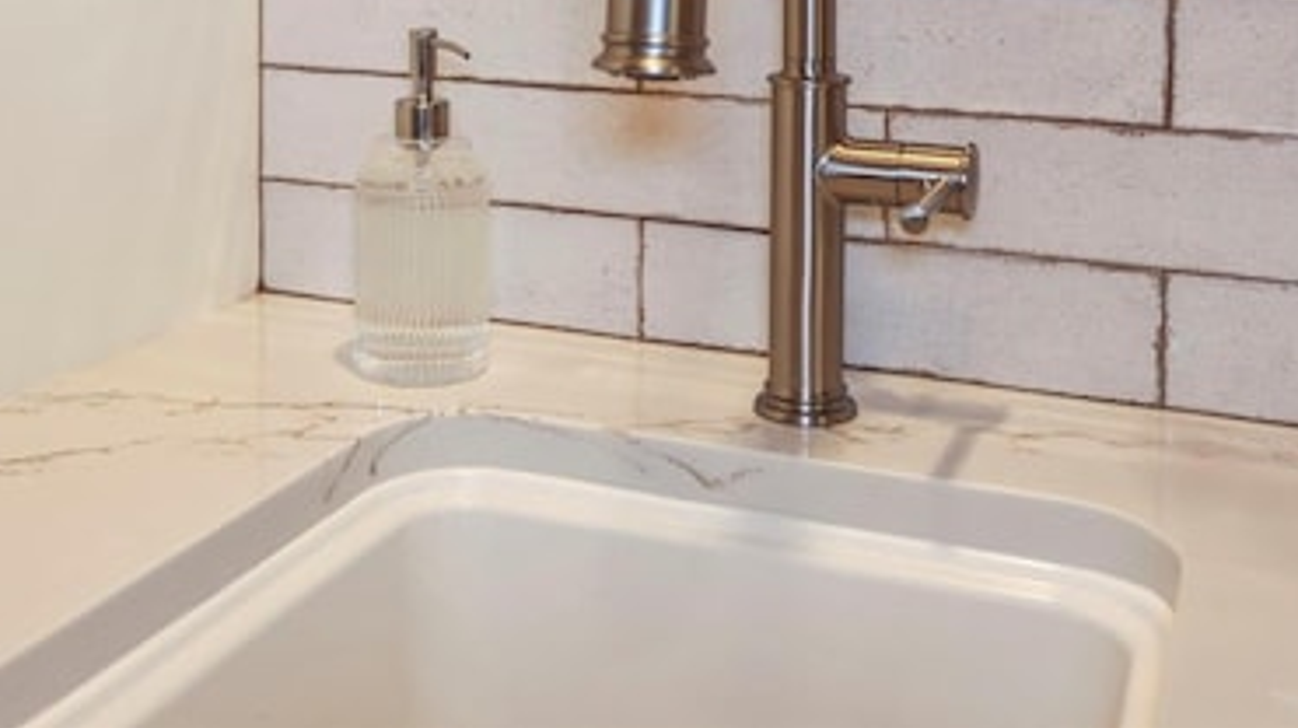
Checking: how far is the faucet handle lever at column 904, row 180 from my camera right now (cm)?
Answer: 121.1
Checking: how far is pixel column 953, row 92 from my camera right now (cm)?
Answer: 129.4
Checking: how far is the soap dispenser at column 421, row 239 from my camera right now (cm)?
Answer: 133.2
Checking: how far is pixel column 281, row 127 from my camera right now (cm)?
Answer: 145.9
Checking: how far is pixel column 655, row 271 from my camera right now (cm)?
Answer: 136.9
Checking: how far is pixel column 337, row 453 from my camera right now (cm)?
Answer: 120.7
